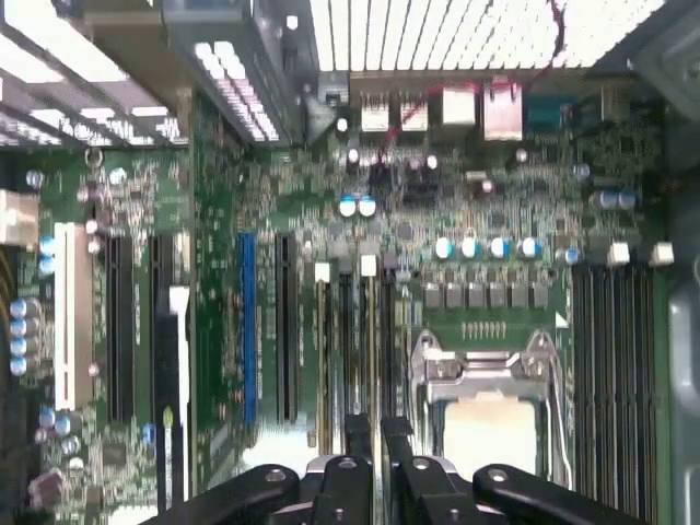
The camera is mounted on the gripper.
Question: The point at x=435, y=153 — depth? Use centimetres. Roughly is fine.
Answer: 21 centimetres

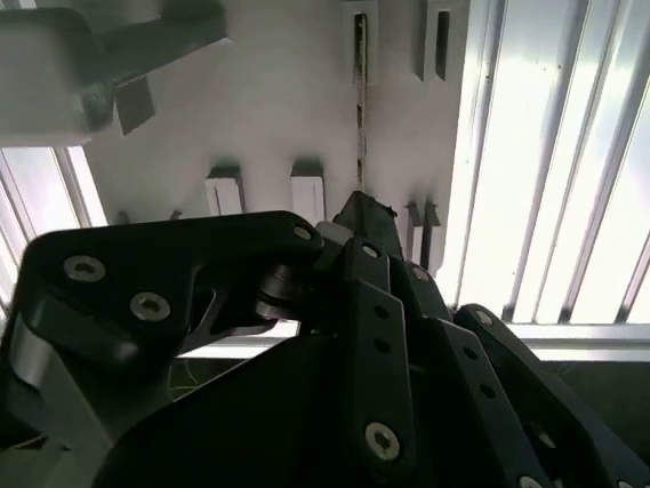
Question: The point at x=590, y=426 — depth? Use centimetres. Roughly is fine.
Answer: 9 centimetres

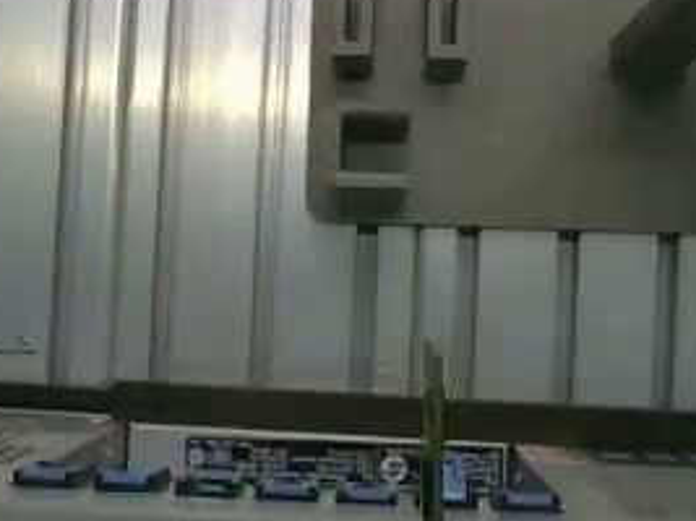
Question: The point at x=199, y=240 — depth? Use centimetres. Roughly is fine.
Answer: 41 centimetres

